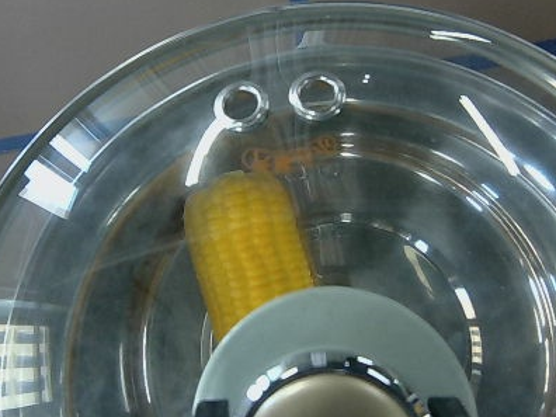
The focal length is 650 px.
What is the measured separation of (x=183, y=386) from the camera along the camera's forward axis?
0.28 m

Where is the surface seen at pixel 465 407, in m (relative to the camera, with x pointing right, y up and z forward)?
(0.043, -0.046, 0.149)

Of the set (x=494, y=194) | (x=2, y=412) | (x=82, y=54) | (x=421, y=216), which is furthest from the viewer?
(x=82, y=54)

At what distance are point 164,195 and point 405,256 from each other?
0.10 metres

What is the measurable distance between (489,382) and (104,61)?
0.27m

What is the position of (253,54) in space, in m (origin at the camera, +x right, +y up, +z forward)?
(-0.008, 0.053, 0.220)

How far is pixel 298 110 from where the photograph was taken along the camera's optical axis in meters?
0.24

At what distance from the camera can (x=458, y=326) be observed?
0.28 m

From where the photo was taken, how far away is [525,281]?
0.25 meters

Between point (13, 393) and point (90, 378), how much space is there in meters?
0.03

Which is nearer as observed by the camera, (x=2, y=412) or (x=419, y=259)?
(x=2, y=412)

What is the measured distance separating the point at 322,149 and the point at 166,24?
0.17 m

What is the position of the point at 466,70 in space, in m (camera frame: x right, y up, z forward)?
(0.063, 0.046, 0.215)

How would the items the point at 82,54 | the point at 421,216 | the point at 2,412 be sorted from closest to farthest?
the point at 2,412
the point at 421,216
the point at 82,54

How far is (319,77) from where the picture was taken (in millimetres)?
228

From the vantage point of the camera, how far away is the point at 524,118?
0.22m

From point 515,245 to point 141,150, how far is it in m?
0.15

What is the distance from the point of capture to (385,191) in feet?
0.87

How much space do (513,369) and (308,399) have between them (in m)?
0.15

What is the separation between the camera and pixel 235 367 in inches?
6.53

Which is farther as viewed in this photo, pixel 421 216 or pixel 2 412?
pixel 421 216

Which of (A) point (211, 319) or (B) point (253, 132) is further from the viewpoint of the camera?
(A) point (211, 319)

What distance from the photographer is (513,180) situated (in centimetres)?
23.6
